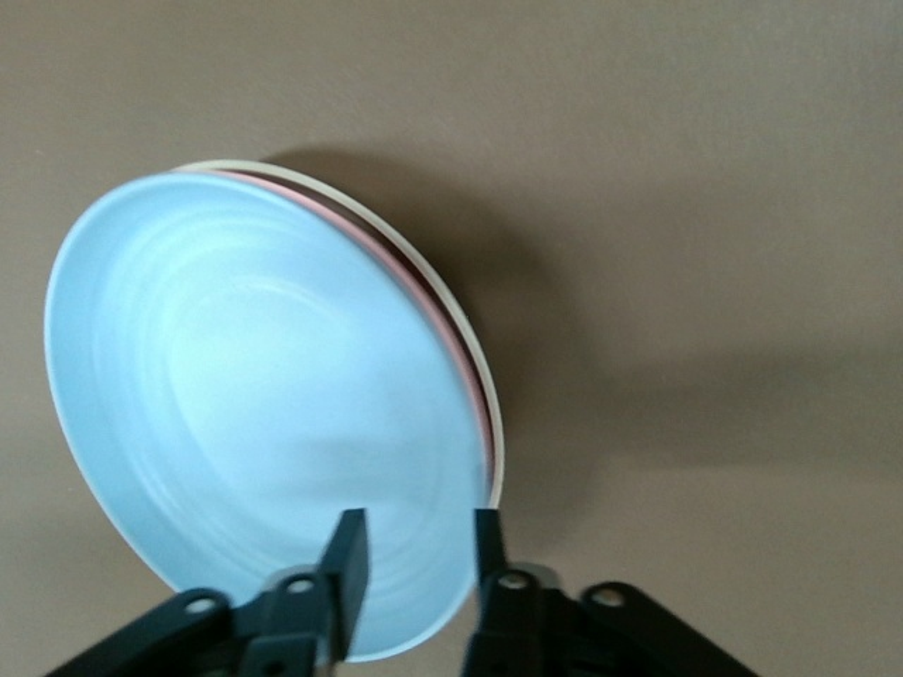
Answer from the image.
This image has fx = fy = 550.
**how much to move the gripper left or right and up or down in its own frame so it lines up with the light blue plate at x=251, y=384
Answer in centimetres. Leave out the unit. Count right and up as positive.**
[-7.0, 3.6]

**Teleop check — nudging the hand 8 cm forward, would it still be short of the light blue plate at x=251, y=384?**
No.

